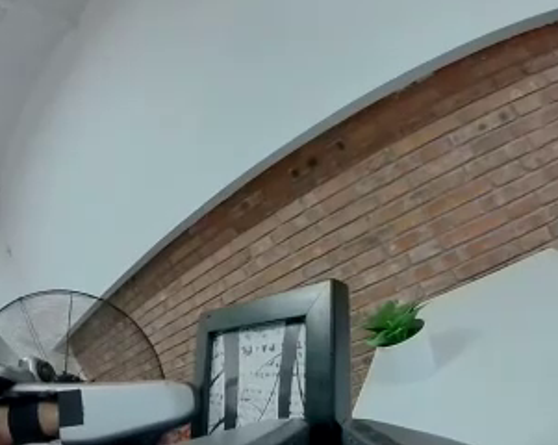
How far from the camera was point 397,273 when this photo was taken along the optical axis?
0.914 meters

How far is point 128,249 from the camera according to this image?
1311mm

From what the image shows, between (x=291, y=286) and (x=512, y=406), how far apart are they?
892mm

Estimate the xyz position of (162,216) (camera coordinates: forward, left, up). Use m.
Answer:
(1.196, 0.495, 0.038)

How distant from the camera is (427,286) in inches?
34.10

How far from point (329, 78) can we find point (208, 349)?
3.051 ft

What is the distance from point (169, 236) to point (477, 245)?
1204mm

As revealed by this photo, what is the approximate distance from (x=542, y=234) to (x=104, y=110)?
1.898 meters

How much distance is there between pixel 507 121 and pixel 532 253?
451 millimetres

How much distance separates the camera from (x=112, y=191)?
1319 millimetres

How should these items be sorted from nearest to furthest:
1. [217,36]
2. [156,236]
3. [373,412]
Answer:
[373,412] → [217,36] → [156,236]

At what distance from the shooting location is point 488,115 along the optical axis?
0.780 m

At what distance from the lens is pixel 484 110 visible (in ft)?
2.574

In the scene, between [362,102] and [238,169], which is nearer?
[362,102]

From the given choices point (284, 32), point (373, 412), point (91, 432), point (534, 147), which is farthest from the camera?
point (284, 32)

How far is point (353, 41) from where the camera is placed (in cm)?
84.1

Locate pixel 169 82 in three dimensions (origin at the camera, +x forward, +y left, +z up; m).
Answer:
(1.135, 0.452, 0.581)

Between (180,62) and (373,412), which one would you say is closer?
(373,412)

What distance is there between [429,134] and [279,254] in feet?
2.311

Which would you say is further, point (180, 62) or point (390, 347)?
point (180, 62)

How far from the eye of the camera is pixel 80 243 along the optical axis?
1483 millimetres

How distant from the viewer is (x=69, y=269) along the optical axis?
5.194 feet

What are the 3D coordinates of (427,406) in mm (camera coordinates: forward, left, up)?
(352, -239, -296)
